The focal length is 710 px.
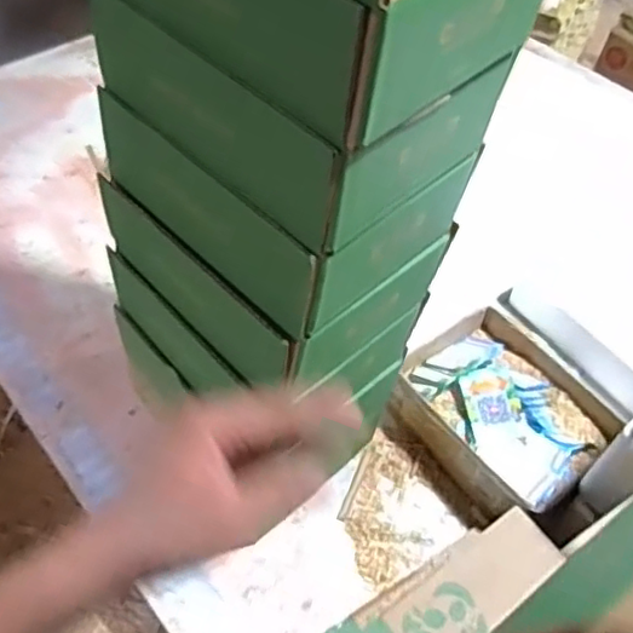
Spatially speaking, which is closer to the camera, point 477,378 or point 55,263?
point 477,378

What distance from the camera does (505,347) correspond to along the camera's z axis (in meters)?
0.916

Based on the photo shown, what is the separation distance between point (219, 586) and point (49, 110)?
0.812m

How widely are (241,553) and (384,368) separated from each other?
0.870 feet

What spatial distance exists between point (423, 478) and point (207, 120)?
54.2 centimetres

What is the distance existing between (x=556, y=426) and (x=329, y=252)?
51.3 cm

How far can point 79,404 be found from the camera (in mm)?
874

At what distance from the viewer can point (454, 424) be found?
0.855m

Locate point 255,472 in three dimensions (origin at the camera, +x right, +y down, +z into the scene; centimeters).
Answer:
(-3.3, 8.4, 39.7)

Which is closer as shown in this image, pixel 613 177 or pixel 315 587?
pixel 315 587

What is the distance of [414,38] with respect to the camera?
0.363m

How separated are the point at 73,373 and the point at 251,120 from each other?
551 millimetres

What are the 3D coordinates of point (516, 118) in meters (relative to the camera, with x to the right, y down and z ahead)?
(0.321, -0.321, 1.147)

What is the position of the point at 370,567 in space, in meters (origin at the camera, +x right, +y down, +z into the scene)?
(0.057, 0.267, 0.804)

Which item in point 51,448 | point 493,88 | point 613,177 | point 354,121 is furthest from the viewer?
point 613,177

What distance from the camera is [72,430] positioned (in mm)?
856

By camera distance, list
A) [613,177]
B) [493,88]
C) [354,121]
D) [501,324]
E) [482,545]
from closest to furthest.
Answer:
[354,121], [493,88], [482,545], [501,324], [613,177]

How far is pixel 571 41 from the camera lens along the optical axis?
5.394 feet

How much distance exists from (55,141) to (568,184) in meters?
0.832

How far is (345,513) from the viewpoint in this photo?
0.833 m

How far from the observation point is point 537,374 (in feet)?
2.994

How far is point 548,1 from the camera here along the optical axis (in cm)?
151.5

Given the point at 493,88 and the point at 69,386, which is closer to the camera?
the point at 493,88
